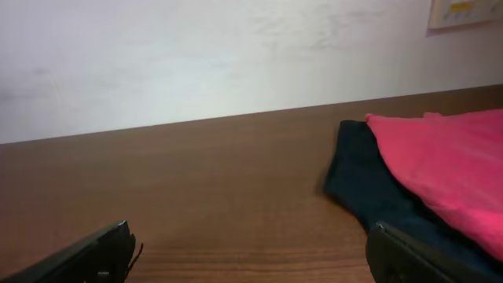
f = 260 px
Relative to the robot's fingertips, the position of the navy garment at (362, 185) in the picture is higher.
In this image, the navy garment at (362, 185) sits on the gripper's right.
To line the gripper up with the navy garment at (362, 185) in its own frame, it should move 6 inches to the right and 5 inches down.
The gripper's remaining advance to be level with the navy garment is 8 inches.
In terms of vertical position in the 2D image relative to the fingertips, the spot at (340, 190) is further up.
